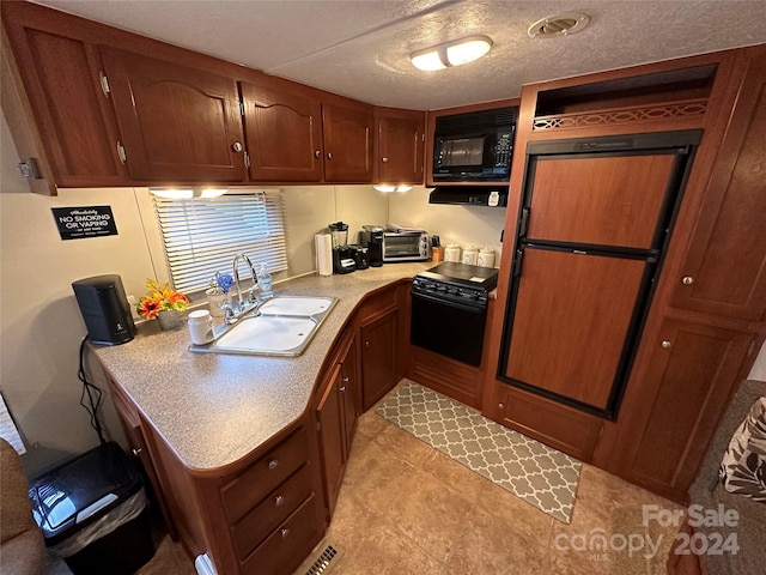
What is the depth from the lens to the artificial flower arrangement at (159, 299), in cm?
150.9
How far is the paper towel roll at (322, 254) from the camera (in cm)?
238.5
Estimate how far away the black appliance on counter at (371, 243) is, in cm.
262.3
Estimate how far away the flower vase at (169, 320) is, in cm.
154.4
